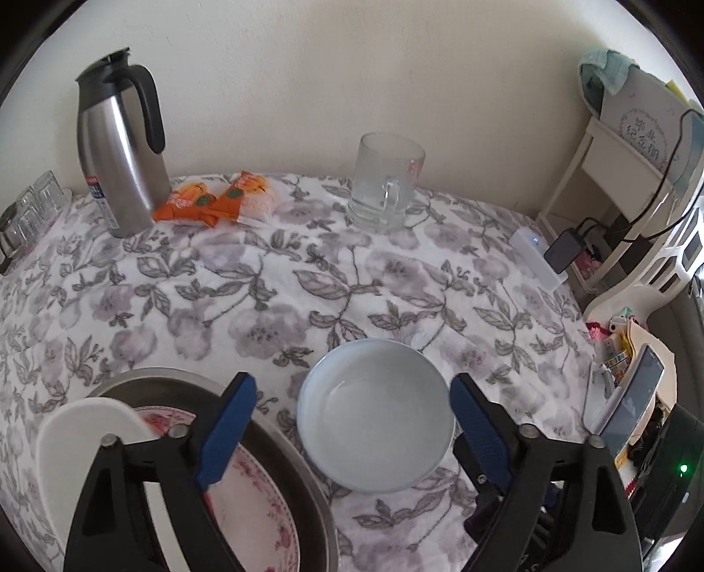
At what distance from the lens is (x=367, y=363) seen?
0.209 m

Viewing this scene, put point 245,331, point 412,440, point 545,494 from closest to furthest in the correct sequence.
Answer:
point 545,494
point 412,440
point 245,331

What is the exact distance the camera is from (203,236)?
305mm

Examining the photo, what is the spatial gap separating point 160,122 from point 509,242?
532mm

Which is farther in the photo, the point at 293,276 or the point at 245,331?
the point at 293,276

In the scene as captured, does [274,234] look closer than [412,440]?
No

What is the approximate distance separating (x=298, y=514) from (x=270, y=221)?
308 millimetres

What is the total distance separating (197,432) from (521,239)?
1.519 ft

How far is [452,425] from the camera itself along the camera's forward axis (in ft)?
0.565

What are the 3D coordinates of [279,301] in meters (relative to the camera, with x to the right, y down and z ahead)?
(-0.074, -0.002, 0.270)

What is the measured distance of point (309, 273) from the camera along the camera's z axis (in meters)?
0.288

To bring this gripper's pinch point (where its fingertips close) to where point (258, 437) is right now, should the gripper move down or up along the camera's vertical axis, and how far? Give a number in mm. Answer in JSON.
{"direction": "down", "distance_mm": 50}

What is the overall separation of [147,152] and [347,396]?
1.265ft

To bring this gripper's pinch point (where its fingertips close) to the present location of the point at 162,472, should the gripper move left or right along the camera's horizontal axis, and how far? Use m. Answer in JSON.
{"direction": "left", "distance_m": 0.051}

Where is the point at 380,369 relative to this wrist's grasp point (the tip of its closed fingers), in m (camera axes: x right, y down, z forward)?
(0.024, 0.018, 0.080)

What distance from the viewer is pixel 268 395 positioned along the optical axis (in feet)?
0.714

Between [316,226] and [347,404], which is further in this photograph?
[316,226]

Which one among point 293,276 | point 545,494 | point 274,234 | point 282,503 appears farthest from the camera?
point 274,234

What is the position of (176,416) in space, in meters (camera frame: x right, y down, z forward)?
(-0.121, 0.079, 0.146)

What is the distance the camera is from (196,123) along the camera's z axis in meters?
0.327

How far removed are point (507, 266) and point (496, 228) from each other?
3.67 inches

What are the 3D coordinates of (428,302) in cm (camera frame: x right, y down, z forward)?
(8.8, 0.0, 29.6)

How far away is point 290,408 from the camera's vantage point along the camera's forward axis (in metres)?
0.215

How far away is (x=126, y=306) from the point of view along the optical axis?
0.234 m

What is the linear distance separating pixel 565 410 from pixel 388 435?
0.242 meters

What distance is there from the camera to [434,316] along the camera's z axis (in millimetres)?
286

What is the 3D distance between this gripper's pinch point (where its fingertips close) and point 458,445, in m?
0.079
